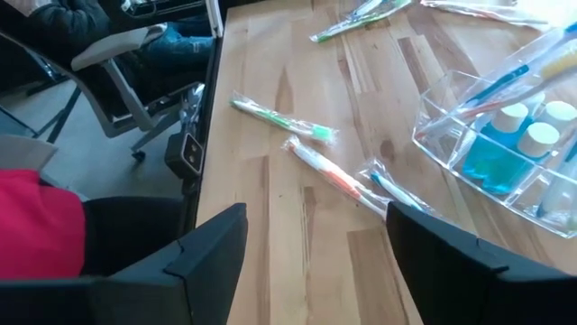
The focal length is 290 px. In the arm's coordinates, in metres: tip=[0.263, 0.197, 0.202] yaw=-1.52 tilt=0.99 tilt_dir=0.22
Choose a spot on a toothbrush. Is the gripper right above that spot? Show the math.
Toothbrush: pixel (560, 69)
Going straight down, the gripper lands at: (358, 304)
Offset right in the picture: about 0.166 m
Offset up in the picture: about 0.125 m
Picture right, in the arm's axes = (cos(yaw), sin(yaw)) = (cos(-1.52), sin(-1.52)) = (0.051, -0.999)
Picture up, in the arm's axes = (-sin(yaw), cos(yaw)) = (0.999, 0.051)
Move = offset right * picture right + offset up * picture up = 0.166 * (0.051, -0.999) + 0.125 * (0.999, 0.051) = (0.133, -0.159) m
New position = tip + move = (0.263, 0.197) + (0.133, -0.159) = (0.396, 0.038) m
Distance to move = sqrt(0.133^2 + (-0.159)^2) = 0.207 m
Lined up (within 0.02 m)? 0.207 >= 0.02, so no
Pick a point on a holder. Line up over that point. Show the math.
Holder: pixel (445, 145)
Going straight down, the gripper lands at: (358, 304)
Offset right in the picture: about 0.125 m
Offset up in the picture: about 0.170 m
Picture right, in the arm's axes = (cos(yaw), sin(yaw)) = (cos(-1.52), sin(-1.52)) = (0.051, -0.999)
Picture up, in the arm's axes = (-sin(yaw), cos(yaw)) = (0.999, 0.051)
Move = offset right * picture right + offset up * picture up = 0.125 * (0.051, -0.999) + 0.170 * (0.999, 0.051) = (0.176, -0.116) m
New position = tip + move = (0.263, 0.197) + (0.176, -0.116) = (0.439, 0.081) m
Distance to move = sqrt(0.176^2 + (-0.116)^2) = 0.211 m
Lined up before moving (within 0.02 m)? 0.211 >= 0.02, so no
